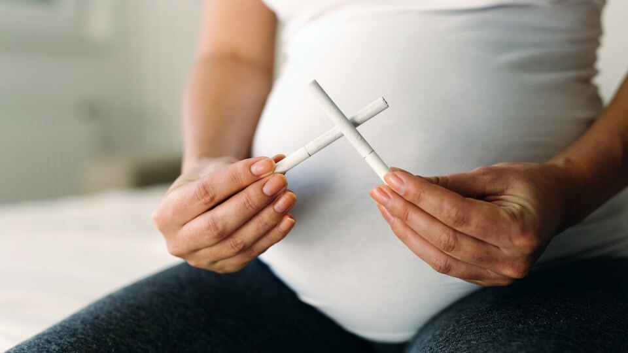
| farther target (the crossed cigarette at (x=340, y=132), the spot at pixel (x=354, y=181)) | The spot at pixel (x=354, y=181) |
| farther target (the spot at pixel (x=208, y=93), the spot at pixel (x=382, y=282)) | The spot at pixel (x=208, y=93) |
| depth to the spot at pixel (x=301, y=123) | 63.7 cm |
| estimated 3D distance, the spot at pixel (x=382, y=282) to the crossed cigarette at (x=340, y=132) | 14.0 cm |
